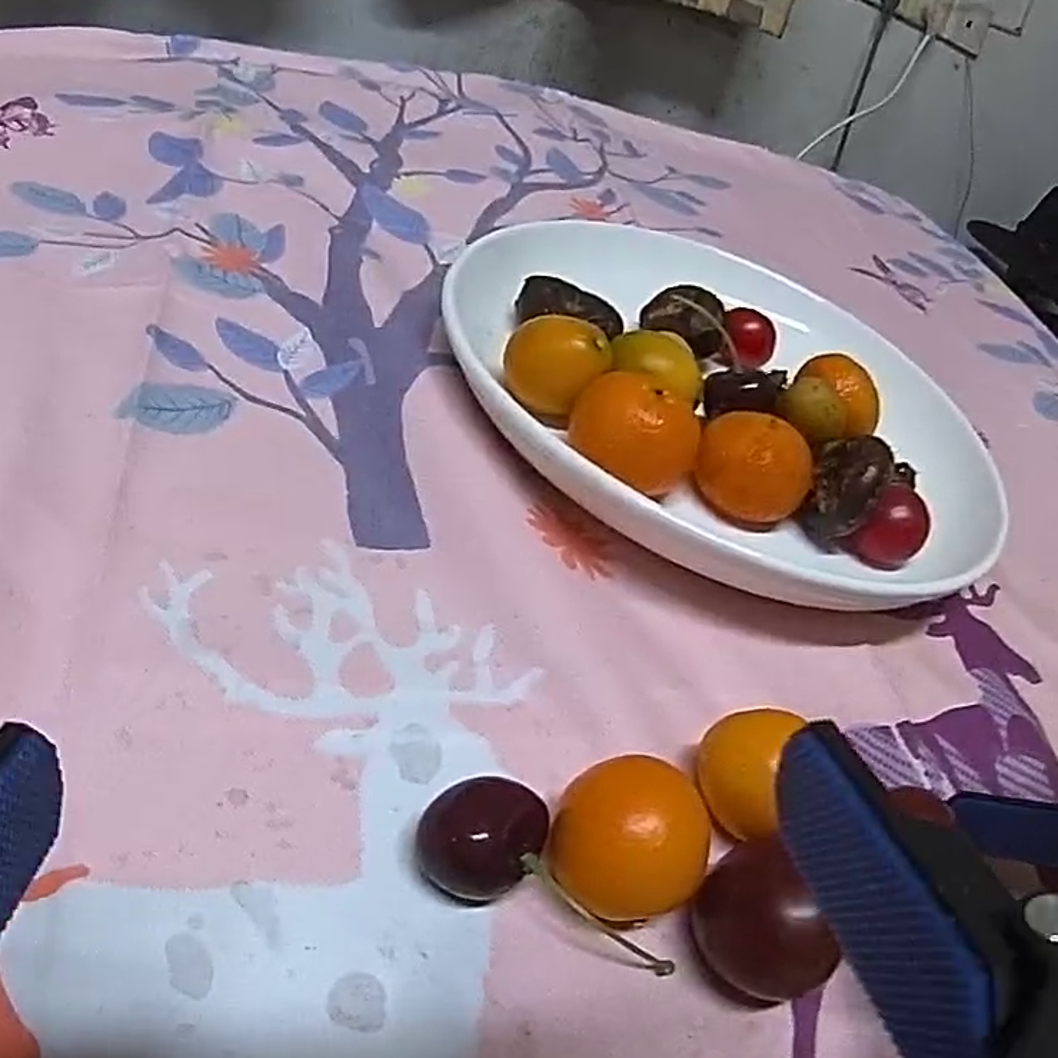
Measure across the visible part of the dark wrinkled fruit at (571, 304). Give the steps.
Physical size ≈ 4.4 cm
Edge pixels: (518, 295), (619, 312)
Size in pixels = sqrt((619 - 518)^2 + (312 - 295)^2) = 102 px
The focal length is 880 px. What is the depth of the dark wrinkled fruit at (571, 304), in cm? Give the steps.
Depth = focal length * physical size / size in pixels = 880 * 4.4 / 102 = 38.0 cm
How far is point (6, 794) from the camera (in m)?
0.093
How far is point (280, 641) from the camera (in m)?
0.231
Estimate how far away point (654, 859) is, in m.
0.174
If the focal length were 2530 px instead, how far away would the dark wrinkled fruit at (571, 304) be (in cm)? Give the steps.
Depth = focal length * physical size / size in pixels = 2530 * 4.4 / 102 = 109.1 cm
